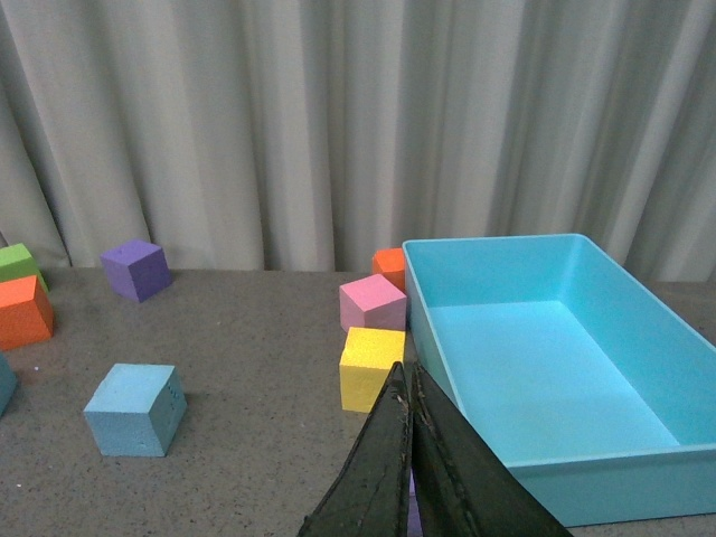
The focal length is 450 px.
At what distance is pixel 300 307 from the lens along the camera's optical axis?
0.617 metres

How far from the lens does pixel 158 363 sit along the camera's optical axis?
0.520 meters

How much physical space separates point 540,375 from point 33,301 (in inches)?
23.67

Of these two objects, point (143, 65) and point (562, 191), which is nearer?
point (143, 65)

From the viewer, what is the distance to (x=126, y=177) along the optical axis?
638 mm

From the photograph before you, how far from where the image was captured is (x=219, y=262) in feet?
2.290

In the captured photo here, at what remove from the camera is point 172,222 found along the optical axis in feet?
2.239

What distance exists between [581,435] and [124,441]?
42.5cm

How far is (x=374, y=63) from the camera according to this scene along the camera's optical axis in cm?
57.6

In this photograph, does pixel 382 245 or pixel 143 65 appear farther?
pixel 382 245

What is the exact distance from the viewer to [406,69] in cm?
56.7

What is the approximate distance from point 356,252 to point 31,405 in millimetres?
468

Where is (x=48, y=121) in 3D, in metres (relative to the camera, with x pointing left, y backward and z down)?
(0.401, -0.571, -0.198)

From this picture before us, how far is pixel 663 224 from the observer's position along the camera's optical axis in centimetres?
67.4

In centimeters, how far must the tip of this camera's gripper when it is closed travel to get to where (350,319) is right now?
44.3

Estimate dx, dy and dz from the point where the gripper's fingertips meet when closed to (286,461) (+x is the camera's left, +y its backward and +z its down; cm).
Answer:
(7.3, -30.4, 14.9)

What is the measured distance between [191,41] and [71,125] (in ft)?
0.659

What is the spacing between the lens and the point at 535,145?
25.56 inches

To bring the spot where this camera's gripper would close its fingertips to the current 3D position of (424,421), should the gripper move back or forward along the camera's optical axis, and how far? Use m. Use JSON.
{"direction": "back", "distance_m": 0.021}

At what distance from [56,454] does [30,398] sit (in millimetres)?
98

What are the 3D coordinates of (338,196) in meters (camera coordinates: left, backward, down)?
(0.031, -0.681, -0.118)

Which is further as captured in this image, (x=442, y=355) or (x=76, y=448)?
(x=76, y=448)

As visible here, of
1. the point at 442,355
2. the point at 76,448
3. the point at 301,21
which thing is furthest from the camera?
the point at 301,21

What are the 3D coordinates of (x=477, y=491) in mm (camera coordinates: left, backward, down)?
(-17, -64, 31)

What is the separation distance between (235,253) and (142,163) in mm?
184

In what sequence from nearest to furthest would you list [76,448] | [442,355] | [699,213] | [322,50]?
1. [442,355]
2. [76,448]
3. [322,50]
4. [699,213]

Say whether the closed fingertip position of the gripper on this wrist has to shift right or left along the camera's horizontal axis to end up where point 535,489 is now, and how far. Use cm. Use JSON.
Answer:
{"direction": "right", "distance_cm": 11.5}
